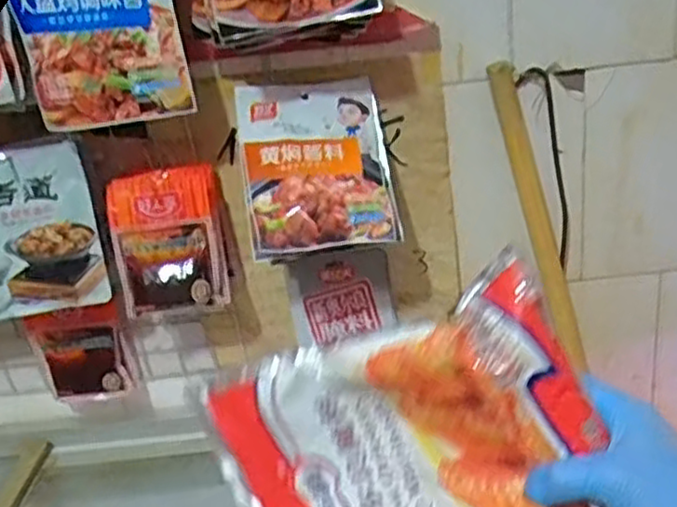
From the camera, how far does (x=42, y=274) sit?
35.05 inches

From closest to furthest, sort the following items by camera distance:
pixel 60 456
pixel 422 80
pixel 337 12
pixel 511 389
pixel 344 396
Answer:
pixel 511 389
pixel 344 396
pixel 337 12
pixel 422 80
pixel 60 456

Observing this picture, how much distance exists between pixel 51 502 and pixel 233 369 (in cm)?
30.7

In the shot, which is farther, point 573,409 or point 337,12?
point 337,12

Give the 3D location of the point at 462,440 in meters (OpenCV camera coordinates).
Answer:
(0.078, 0.117, 0.450)

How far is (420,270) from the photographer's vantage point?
0.982 meters

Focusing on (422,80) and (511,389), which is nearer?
(511,389)

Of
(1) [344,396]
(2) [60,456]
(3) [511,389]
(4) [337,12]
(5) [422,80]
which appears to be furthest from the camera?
(2) [60,456]

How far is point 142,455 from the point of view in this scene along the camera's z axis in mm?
1037

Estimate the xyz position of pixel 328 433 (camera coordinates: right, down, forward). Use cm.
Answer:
(-0.7, 12.2, 49.2)

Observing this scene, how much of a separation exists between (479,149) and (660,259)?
0.303 meters

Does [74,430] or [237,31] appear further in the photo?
[74,430]

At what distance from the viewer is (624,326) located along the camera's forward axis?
108.6 centimetres

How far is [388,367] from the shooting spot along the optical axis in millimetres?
453

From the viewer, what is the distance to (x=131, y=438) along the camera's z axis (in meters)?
1.063

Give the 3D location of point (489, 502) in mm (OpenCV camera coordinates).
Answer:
(94, 155, 445)

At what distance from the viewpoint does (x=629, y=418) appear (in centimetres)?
42.6

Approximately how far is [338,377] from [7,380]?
2.535ft

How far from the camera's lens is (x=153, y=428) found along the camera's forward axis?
106.5 cm

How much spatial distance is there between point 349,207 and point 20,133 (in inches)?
18.28

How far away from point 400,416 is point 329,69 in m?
0.555

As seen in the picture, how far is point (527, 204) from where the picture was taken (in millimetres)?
929

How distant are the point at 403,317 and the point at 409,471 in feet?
1.754
